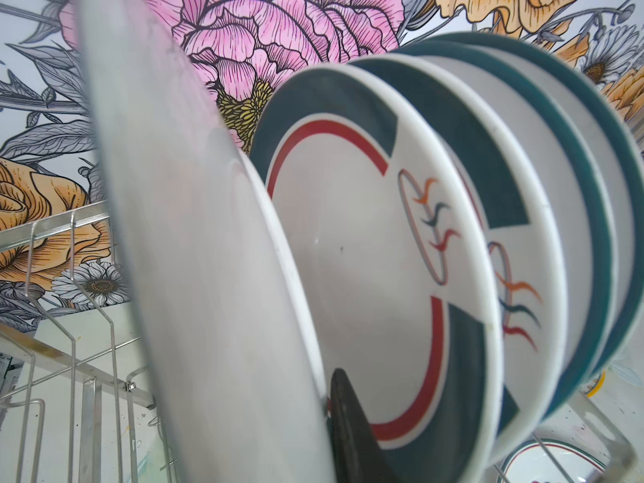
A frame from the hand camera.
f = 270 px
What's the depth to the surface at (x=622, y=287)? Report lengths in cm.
About 8.8 cm
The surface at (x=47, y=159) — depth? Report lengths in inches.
About 11.1 in
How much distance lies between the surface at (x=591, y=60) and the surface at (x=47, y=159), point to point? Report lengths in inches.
About 28.6 in
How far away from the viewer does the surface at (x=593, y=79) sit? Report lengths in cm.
About 43.9 cm
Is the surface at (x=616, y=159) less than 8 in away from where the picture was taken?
Yes
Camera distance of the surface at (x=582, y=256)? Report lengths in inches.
About 3.2 in
